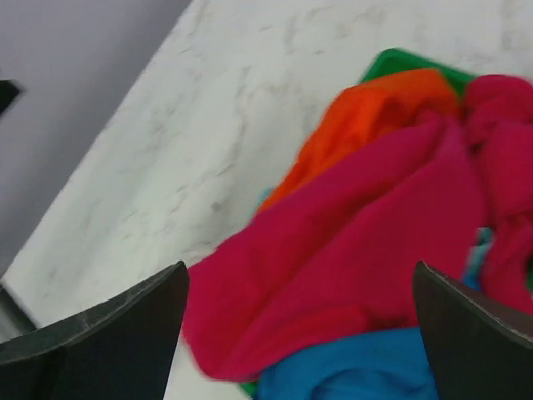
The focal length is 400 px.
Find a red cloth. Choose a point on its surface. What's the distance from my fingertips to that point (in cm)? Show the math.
Where the fingertips would meet: at (298, 274), depth ≈ 14.9 cm
Red cloth: at (318, 271), depth ≈ 25.7 cm
Ahead = object depth − fingertip depth = 25.7 − 14.9 = 10.8 cm
Right of the fingertips ≈ 1.1 cm
Down from the fingertips ≈ 1.3 cm
Straight-line distance = √(ahead² + right² + down²) = √(10.8² + 1.1² + 1.3²) = 10.9 cm
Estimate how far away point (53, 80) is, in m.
0.610
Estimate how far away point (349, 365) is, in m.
0.239
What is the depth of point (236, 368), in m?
0.278
